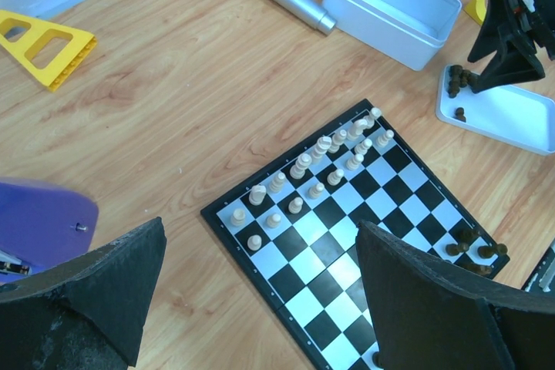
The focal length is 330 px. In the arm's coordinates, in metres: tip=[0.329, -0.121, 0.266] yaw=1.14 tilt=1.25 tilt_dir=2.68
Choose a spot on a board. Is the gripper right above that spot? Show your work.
Board: pixel (301, 270)
Spot straight below the gripper: (240, 278)
Gap right in the image ~ 0.070 m
Gap up in the image ~ 0.010 m
Image right, in the arm's axes = (cos(yaw), sin(yaw)) = (cos(1.14), sin(1.14)) = (0.418, 0.909)
Image up, in the arm's axes = (-sin(yaw), cos(yaw)) = (-0.909, 0.418)
Move = gap right * image right + gap up * image up = 0.070 * (0.418, 0.909) + 0.010 * (-0.909, 0.418) = (0.020, 0.068) m
Goal = tip + move = (0.329, -0.121) + (0.020, 0.068) = (0.349, -0.053) m
Length of the move = sqrt(0.020**2 + 0.068**2) = 0.071 m
Lined up (within 0.02 m)? 0.071 >= 0.02, so no
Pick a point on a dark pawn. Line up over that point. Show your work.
Dark pawn: pixel (487, 250)
Spot straight below the gripper: (240, 278)
Gap right in the image ~ 0.306 m
Gap up in the image ~ 0.037 m
Image right, in the arm's axes = (cos(yaw), sin(yaw)) = (cos(1.14), sin(1.14)) = (0.418, 0.909)
Image up, in the arm's axes = (-sin(yaw), cos(yaw)) = (-0.909, 0.418)
Move = gap right * image right + gap up * image up = 0.306 * (0.418, 0.909) + 0.037 * (-0.909, 0.418) = (0.094, 0.294) m
Goal = tip + move = (0.329, -0.121) + (0.094, 0.294) = (0.423, 0.173) m
Length of the move = sqrt(0.094**2 + 0.294**2) = 0.309 m
Lined up before the move (within 0.02 m)? 0.309 >= 0.02, so no
